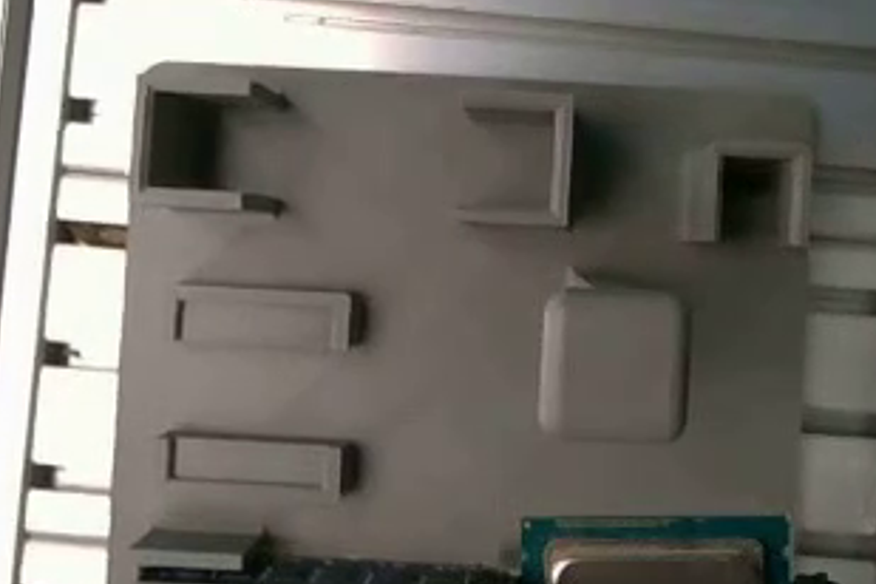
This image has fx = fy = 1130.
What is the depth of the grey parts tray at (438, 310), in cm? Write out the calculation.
Real span ~ 21.6 cm
Opposite edges: (123, 387), (797, 419)
Span in pixels = sqrt((797 - 123)**2 + (419 - 387)**2) = 675 px
Distance from the camera = focal length * real span / span in pixels = 1130 * 21.6 / 675 = 36.2 cm
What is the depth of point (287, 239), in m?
0.359
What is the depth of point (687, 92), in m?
0.365
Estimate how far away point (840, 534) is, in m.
0.365
